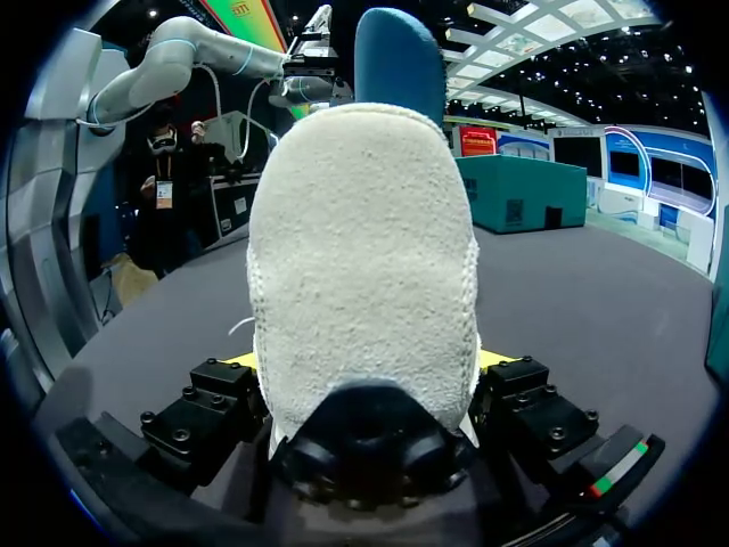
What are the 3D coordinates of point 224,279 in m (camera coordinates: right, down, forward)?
(-0.203, 0.025, 0.296)

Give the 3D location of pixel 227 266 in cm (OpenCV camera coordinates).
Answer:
(-23.6, 0.7, 35.1)

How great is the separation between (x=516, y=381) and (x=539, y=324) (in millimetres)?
123

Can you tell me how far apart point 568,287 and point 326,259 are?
258mm

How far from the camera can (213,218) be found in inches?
67.44

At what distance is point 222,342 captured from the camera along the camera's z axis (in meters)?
0.165

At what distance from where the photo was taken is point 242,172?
2125 millimetres

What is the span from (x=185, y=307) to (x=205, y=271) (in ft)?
0.421

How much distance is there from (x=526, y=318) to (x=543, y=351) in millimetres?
41

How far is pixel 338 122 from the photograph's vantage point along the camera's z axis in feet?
0.188

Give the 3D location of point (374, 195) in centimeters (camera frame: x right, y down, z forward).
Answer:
(0.1, -1.6, 5.6)

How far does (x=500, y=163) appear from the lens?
13.47 inches

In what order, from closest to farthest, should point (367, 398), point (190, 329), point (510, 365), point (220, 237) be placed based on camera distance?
1. point (367, 398)
2. point (510, 365)
3. point (190, 329)
4. point (220, 237)

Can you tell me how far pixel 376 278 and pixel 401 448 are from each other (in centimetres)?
4.0

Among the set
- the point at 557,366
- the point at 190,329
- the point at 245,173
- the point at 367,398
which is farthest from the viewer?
the point at 245,173

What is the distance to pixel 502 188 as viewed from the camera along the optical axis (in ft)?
1.173

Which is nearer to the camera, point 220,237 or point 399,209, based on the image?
point 399,209

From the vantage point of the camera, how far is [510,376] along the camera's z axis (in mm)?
64

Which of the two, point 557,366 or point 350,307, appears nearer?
point 350,307

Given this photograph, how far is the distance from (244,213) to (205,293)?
2.315 metres

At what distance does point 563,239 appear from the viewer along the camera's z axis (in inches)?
13.00

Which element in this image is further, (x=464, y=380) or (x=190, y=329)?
(x=190, y=329)

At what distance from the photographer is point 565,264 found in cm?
23.9
